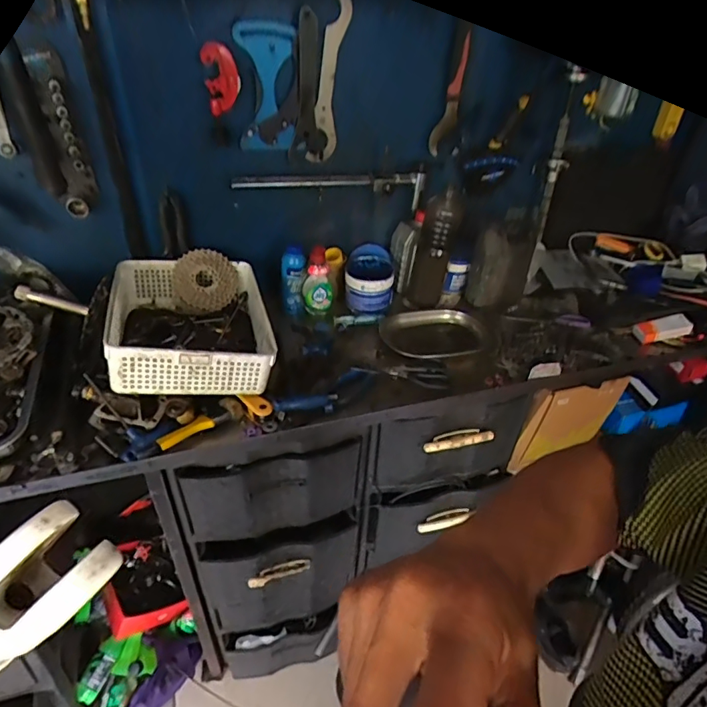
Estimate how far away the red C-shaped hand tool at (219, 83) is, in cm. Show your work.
Edge pixels: (211, 40), (226, 113)
Actual size across the view ≈ 12.1 cm
Apparent size = √((226 − 211)² + (113 − 40)²) = 75 px
Focal length ≈ 500 px
Depth = focal length × actual size ÷ apparent size = 500 × 12.1 ÷ 75 = 80.7 cm
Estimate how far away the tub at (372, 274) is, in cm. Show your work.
Edge pixels: (369, 243), (369, 314)
Actual size across the view ≈ 15.3 cm
Apparent size = 314 − 243 = 71 px
Depth = focal length × actual size ÷ apparent size = 500 × 15.3 ÷ 71 = 107.7 cm
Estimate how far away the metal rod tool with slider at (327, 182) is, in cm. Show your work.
Edge pixels: (230, 187), (426, 180)
Actual size across the view ≈ 38.6 cm
Apparent size = √((426 − 230)² + (187 − 180)²) = 196 px
Depth = focal length × actual size ÷ apparent size = 500 × 38.6 ÷ 196 = 98.5 cm
